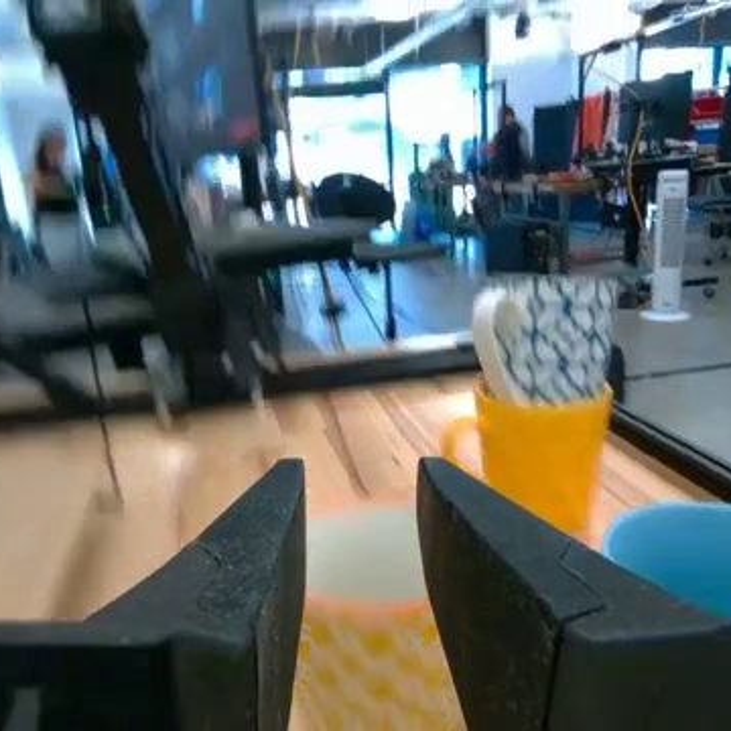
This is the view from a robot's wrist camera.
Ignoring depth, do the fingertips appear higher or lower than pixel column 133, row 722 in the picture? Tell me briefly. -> The fingertips are higher in the picture.
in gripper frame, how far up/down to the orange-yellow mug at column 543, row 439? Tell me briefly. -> Go 14.1 cm down.
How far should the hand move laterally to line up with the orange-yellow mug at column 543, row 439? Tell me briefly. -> Something like 14.6 cm right.
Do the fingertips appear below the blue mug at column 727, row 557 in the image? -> No.
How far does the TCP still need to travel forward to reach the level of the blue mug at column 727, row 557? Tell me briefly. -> The blue mug at column 727, row 557: 14.5 cm.
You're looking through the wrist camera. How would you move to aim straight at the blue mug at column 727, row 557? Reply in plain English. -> 17.5 cm right and 12.3 cm down to line up with the blue mug at column 727, row 557.
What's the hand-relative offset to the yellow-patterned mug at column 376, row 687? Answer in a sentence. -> The move is 1.5 cm right, 13.9 cm down and 8.9 cm forward.
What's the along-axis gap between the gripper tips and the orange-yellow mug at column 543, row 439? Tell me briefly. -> Looks like 29.7 cm.
